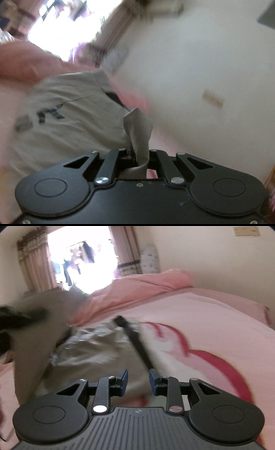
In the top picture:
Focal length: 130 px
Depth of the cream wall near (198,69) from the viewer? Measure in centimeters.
About 133.3 cm
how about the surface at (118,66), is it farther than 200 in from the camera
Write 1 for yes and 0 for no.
0
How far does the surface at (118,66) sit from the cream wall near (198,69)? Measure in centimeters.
About 151.6 cm
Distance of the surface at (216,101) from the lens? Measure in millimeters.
About 1135 mm
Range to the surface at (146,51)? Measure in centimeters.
About 195.4 cm
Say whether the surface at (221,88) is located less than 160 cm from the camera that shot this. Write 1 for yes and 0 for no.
1
